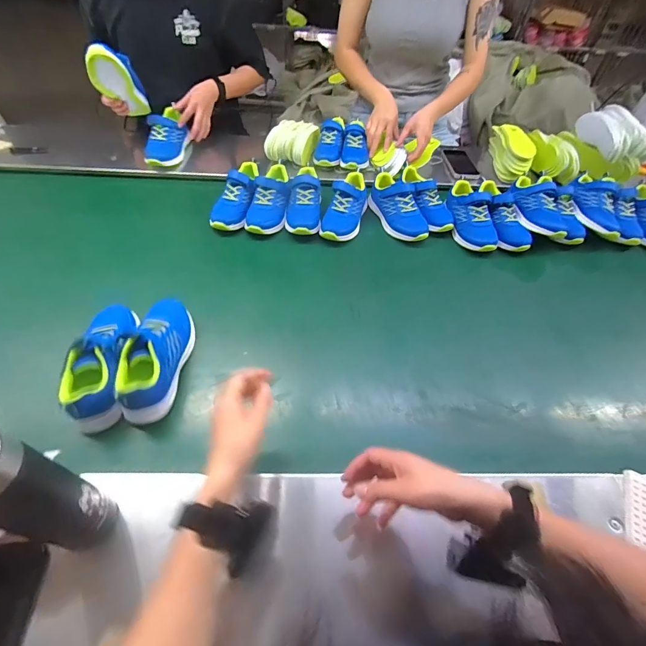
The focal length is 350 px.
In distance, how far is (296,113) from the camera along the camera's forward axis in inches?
69.58

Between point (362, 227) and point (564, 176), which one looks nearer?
point (362, 227)

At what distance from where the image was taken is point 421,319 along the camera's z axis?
26.79 inches

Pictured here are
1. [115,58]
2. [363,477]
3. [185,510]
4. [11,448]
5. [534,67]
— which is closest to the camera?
[11,448]

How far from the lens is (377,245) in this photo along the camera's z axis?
2.584 feet

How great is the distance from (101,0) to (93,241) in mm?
657

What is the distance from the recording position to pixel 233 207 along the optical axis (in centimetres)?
80.8

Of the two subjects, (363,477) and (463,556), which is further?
(363,477)

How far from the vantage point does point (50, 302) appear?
26.40 inches

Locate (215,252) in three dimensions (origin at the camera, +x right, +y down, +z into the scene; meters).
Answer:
(-0.242, -0.160, 0.783)

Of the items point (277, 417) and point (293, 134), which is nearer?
point (277, 417)

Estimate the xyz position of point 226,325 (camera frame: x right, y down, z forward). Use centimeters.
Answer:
(-18.4, 0.5, 66.2)

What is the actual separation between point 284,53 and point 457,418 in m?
2.693

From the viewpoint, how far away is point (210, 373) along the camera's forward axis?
0.588 m

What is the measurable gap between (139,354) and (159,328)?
5.0 centimetres

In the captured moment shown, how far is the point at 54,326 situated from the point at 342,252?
58.6cm

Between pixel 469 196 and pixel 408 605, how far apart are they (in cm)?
79.9

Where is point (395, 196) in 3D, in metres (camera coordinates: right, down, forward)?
(0.173, -0.303, 0.820)

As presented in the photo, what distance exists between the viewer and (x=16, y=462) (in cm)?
28.8

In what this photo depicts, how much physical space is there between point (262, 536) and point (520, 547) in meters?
0.330

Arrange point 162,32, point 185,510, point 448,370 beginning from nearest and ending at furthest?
point 185,510, point 448,370, point 162,32

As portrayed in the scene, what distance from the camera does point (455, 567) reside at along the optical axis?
0.344 m

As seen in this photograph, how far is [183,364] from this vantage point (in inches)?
22.81
